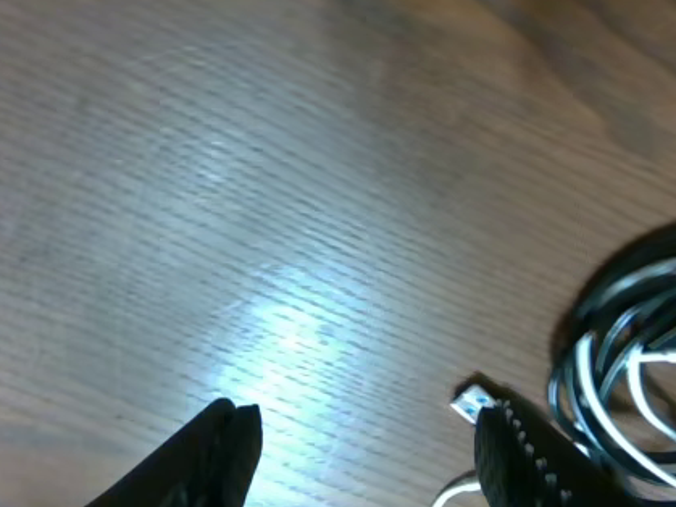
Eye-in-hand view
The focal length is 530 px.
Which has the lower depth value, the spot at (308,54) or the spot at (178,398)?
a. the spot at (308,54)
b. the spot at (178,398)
a
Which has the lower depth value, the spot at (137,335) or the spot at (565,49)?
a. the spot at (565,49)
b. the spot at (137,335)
a
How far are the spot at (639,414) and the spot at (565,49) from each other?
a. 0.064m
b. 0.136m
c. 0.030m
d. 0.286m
b
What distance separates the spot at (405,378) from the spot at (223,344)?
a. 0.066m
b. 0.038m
a
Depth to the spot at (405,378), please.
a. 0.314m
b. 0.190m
b
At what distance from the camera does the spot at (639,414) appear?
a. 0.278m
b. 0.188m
b
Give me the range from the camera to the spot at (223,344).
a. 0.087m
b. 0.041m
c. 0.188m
c
